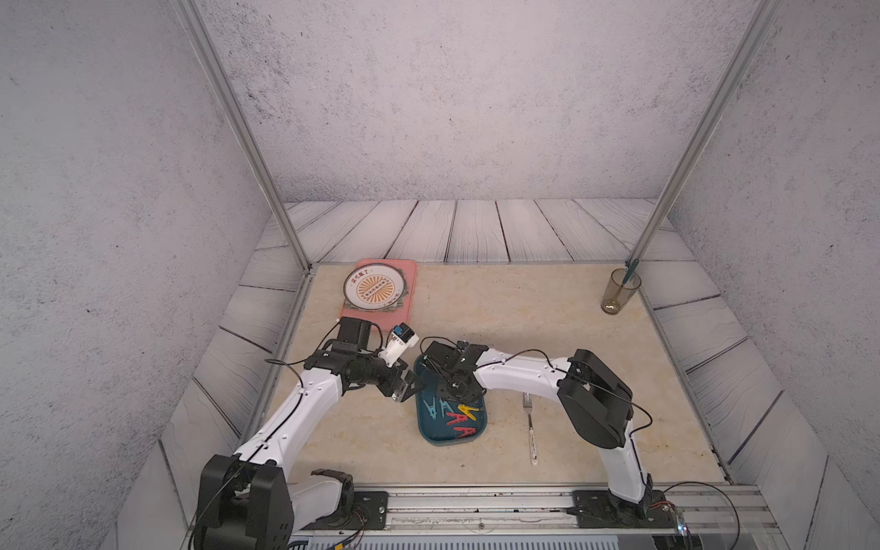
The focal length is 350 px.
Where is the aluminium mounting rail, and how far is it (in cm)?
(530, 509), 75.9 cm
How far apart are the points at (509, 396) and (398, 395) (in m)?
0.335
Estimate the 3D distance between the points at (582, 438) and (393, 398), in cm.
37.7
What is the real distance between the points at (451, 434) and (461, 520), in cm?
17.9
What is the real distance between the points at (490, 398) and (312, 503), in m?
0.491
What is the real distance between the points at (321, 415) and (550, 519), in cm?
54.3
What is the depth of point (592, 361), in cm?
53.6
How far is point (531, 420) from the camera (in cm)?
87.6
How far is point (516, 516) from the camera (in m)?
0.740
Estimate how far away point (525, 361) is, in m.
0.596
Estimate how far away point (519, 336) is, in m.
1.039
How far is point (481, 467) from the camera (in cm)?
81.2
